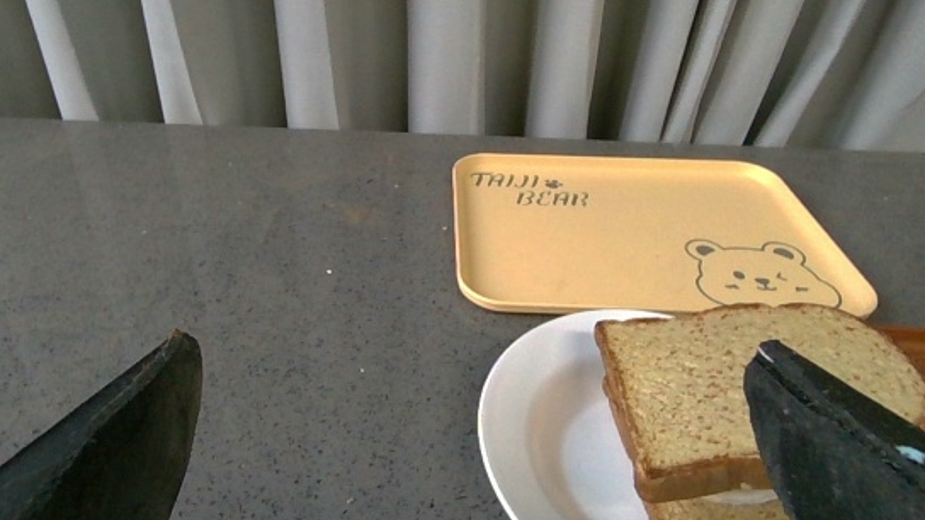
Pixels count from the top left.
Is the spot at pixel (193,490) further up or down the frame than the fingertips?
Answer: Down
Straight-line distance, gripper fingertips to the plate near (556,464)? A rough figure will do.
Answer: 302 mm
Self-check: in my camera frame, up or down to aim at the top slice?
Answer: Down
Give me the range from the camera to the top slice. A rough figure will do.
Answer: 353 mm
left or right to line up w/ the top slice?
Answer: Right
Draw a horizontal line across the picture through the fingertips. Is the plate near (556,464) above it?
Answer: No
